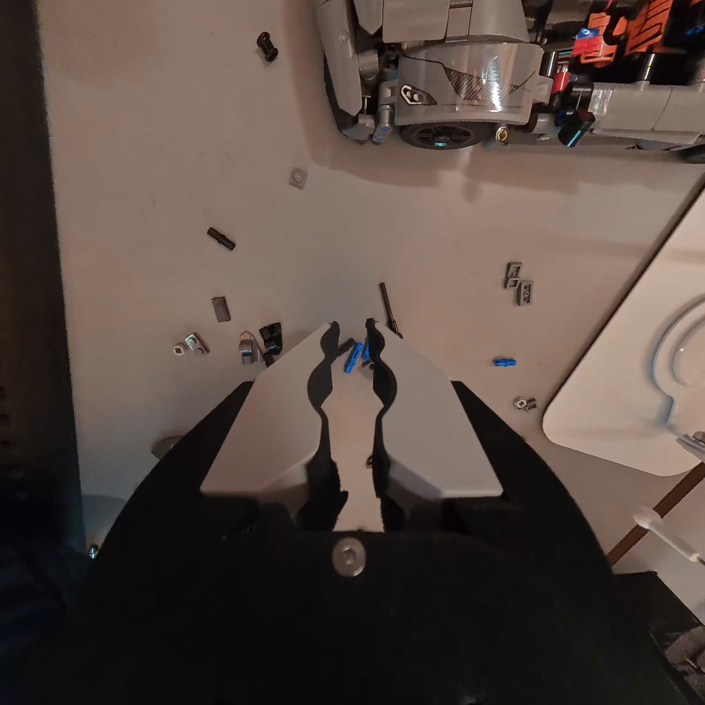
From where the picture was taken, the black axle near <387, 304> is about 0.197 metres away.
Measured point to point, the white tray near <629, 381> and the black axle near <387, 304> are 0.202 metres apart.
From the lens, the white tray near <629, 381> is about 0.230 metres away.
Compared with the point at <147, 604>, the point at <590, 281> is farther from the lens by 0.158 metres.
Measured from the camera, the point at <222, 239> is 0.176 metres away.
When the point at <303, 486> and the point at <91, 632> are compared by distance to the camera, the closer is the point at <91, 632>.
